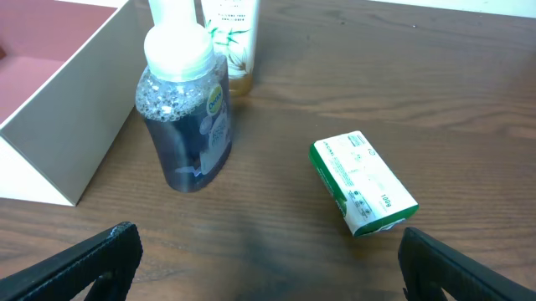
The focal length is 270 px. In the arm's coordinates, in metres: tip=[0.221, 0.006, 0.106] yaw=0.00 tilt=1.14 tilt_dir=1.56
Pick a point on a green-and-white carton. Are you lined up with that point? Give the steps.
Green-and-white carton: pixel (377, 203)
Where the gripper would land if it went straight down: below the image
Gap right in the image ≈ 0.091 m
Gap up in the image ≈ 0.073 m
Image right, in the arm's axes = (cos(yaw), sin(yaw)) = (cos(0.00), sin(0.00)) = (1.000, 0.000)
Image up, in the arm's axes = (-sin(yaw), cos(yaw)) = (0.000, 1.000)
Move = gap right × image right + gap up × image up = 0.091 × (1.000, 0.000) + 0.073 × (0.000, 1.000) = (0.091, 0.073) m
Target = tip + move = (0.221, 0.006) + (0.091, 0.073) = (0.312, 0.079) m
Distance to move = √(0.091² + 0.073²) = 0.117 m
Lined up (within 0.02 m)? 0.117 ≥ 0.02, so no
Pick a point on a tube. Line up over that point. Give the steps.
Tube: pixel (231, 15)
Where the gripper would land if it went straight down: below the image
Gap right in the image ≈ -0.034 m
Gap up in the image ≈ 0.222 m
Image right, in the arm's axes = (cos(yaw), sin(yaw)) = (cos(0.00), sin(0.00)) = (1.000, 0.000)
Image up, in the arm's axes = (-sin(yaw), cos(yaw)) = (0.000, 1.000)
Move = gap right × image right + gap up × image up = -0.034 × (1.000, 0.000) + 0.222 × (0.000, 1.000) = (-0.034, 0.222) m
Target = tip + move = (0.221, 0.006) + (-0.034, 0.222) = (0.187, 0.228) m
Distance to move = √((-0.034)² + 0.222²) = 0.225 m
Lined up already (within 0.02 m)? 0.225 ≥ 0.02, so no
